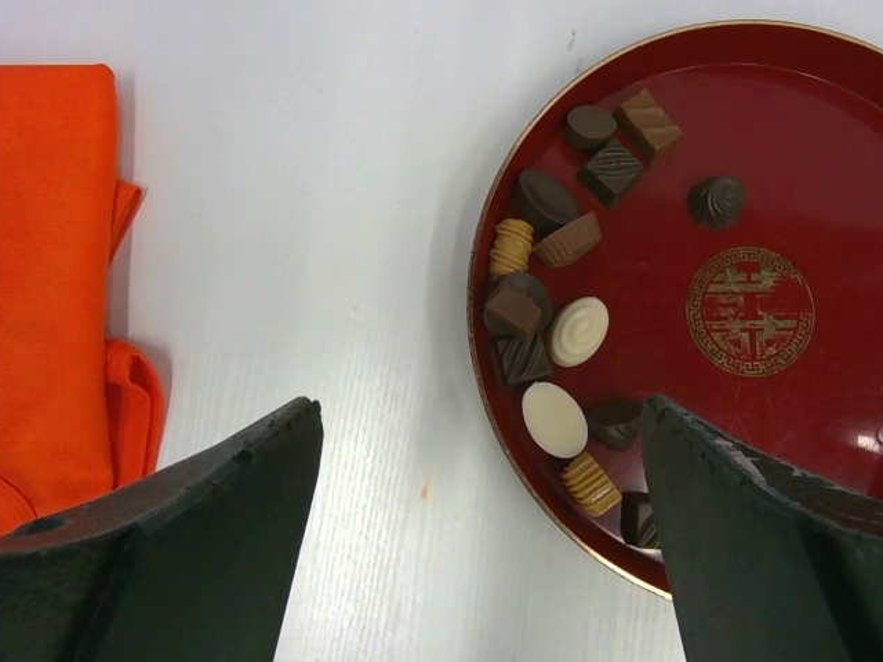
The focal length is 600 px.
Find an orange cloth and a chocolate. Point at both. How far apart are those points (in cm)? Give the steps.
Orange cloth: pixel (28, 403), depth ≈ 28.6 cm
Chocolate: pixel (609, 173), depth ≈ 31.0 cm
Difference in the image plane ≈ 30.9 cm
Depth difference = 31.0 - 28.6 = 2.4 cm
Distance = √(difference in the image plane² + depth difference²) = √(30.9² + 2.4²) = 31.0 cm
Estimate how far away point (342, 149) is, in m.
0.32
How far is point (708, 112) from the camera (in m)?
0.33
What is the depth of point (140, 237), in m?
0.32
